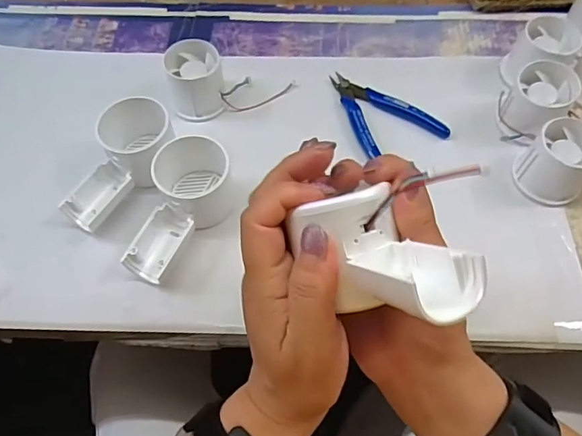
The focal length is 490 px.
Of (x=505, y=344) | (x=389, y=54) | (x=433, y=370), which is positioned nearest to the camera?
(x=433, y=370)

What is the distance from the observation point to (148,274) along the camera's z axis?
14.94 inches

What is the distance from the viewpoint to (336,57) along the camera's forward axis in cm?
49.8

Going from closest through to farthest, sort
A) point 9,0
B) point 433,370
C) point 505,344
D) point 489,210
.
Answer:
point 433,370, point 505,344, point 489,210, point 9,0

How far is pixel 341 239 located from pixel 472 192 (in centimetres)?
24.1

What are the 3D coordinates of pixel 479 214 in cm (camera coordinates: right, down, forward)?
(16.2, -0.3, 42.1)

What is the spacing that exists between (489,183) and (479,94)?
103 millimetres

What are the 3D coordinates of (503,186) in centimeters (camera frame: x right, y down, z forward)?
(18.5, -2.7, 42.4)

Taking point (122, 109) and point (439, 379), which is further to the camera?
point (122, 109)

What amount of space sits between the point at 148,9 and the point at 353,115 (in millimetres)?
269

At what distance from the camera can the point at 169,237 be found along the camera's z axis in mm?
394

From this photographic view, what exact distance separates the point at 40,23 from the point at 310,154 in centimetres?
44.5

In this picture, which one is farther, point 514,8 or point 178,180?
point 514,8

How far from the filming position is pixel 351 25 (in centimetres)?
53.4

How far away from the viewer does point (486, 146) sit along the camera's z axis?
0.446 m

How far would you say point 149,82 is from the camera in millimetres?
486

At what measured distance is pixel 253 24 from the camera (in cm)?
53.3

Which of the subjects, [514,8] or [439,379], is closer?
[439,379]

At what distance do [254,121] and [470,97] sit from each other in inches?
8.29

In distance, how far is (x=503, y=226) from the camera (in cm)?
40.9

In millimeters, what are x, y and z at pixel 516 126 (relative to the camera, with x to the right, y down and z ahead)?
(199, -80, 430)

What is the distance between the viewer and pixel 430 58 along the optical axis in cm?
49.9

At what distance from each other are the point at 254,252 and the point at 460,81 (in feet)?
1.129
